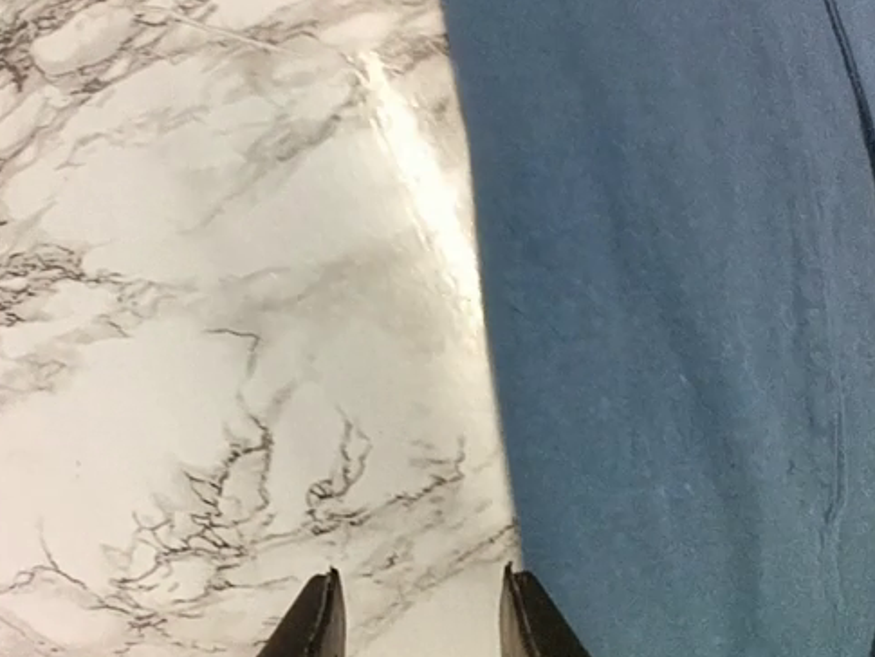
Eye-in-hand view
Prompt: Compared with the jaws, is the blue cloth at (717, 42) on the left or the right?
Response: Right.

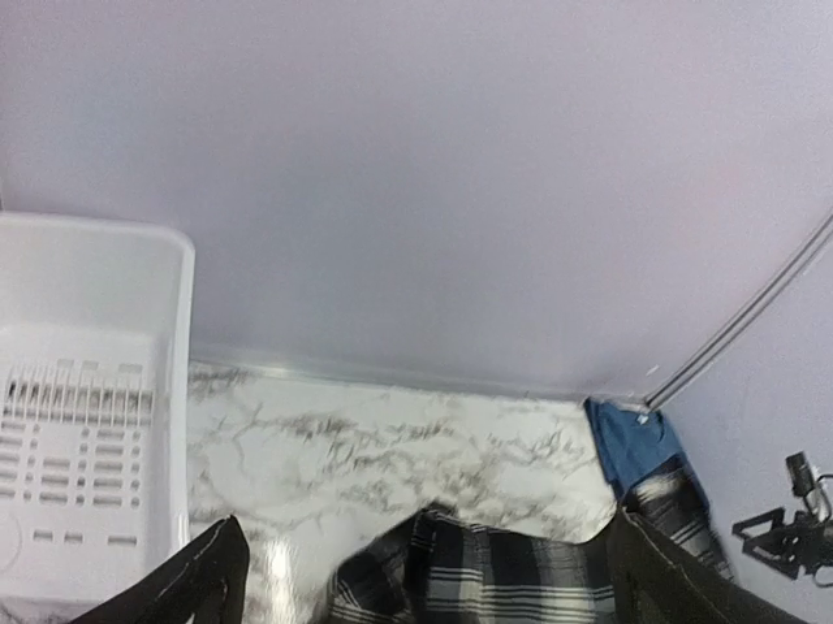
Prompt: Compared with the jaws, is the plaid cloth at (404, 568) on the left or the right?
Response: Left.

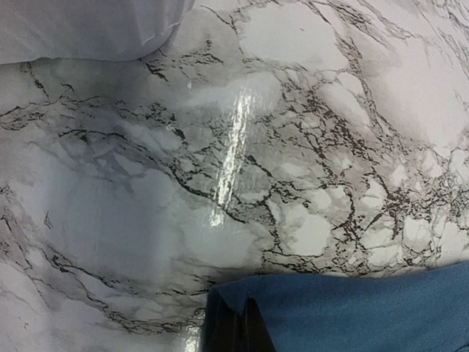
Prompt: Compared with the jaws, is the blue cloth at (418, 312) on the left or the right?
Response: Right.

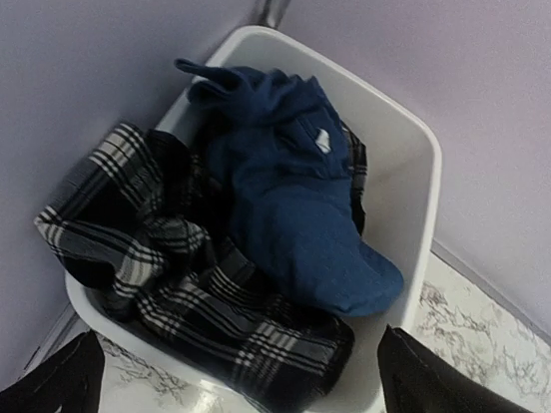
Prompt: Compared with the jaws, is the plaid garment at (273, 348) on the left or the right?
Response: Right.

